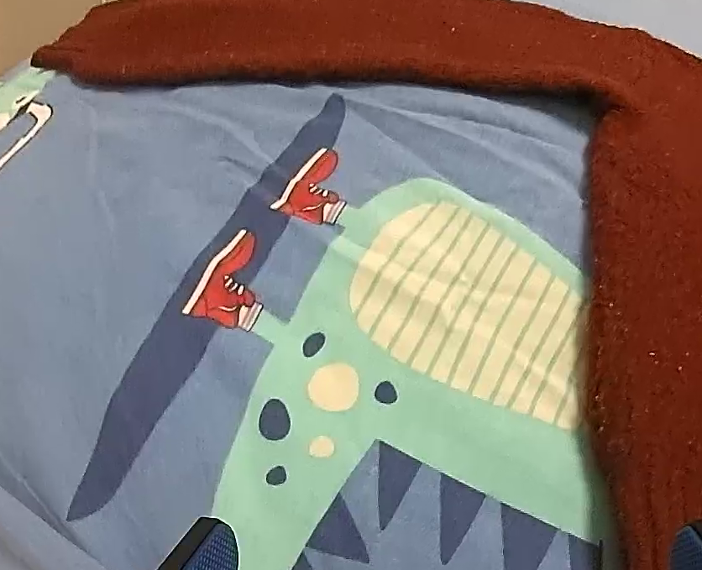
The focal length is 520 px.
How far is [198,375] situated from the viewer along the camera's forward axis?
184 millimetres

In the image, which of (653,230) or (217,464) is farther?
(653,230)

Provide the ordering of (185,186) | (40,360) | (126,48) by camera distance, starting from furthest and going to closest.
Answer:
(126,48), (185,186), (40,360)

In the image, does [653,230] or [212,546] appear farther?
[653,230]

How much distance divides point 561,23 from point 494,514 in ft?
1.163

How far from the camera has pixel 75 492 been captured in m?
0.158

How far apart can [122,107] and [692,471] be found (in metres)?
0.349

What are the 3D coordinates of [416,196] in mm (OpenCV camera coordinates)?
(29, -41, 233)

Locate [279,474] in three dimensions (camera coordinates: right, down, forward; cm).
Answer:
(-2.5, 6.2, 16.2)

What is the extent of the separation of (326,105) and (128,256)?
0.131 metres

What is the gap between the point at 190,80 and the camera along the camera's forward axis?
0.968 feet

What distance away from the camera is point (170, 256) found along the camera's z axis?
0.217 m

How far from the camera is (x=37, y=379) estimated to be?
7.22 inches

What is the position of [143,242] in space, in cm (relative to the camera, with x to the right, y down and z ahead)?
(-9.5, -2.2, 22.2)

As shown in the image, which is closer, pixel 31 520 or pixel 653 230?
pixel 31 520

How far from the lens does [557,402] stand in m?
0.177

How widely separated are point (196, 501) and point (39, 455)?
0.071m

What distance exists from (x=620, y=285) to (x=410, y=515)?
4.96 inches

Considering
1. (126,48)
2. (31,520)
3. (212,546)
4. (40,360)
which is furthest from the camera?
(126,48)

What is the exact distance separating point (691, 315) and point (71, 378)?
25.9 cm

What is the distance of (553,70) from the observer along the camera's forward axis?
0.902 ft

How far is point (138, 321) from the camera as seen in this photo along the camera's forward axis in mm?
198

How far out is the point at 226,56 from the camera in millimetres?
299
